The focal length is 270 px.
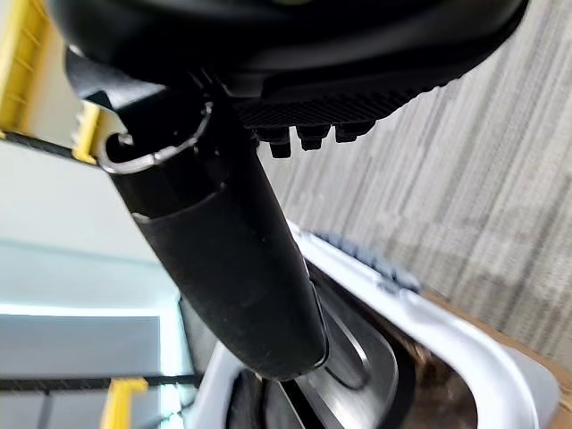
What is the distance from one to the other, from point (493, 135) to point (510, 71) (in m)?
0.17

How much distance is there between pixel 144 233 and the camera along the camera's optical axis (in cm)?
7.4

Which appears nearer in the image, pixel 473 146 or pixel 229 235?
pixel 229 235

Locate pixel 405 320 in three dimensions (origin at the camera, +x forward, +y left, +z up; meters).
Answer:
(0.249, -0.110, -0.091)

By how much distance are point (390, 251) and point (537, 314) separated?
37.7 cm

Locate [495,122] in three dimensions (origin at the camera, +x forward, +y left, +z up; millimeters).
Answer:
(676, -523, 245)

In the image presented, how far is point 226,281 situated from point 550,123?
79.7 centimetres

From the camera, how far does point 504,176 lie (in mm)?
627

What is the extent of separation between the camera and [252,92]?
61 millimetres

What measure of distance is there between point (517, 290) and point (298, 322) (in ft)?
2.16

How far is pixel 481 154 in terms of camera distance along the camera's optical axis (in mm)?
684

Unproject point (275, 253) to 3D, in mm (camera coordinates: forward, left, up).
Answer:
(85, 3, -10)

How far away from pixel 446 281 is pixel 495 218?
0.600 feet

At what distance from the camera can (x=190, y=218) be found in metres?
0.07

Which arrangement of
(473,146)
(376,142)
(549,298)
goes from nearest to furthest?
(549,298)
(473,146)
(376,142)

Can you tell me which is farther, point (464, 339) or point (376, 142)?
point (376, 142)

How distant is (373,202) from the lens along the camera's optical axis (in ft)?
3.16

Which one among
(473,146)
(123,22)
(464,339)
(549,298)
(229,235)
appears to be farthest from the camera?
(473,146)

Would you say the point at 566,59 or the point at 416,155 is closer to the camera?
the point at 566,59

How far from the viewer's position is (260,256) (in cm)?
8.1

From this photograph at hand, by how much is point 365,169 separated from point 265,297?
1.04 meters

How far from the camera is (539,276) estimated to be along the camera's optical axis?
0.53 meters

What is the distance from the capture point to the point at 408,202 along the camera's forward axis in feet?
2.74
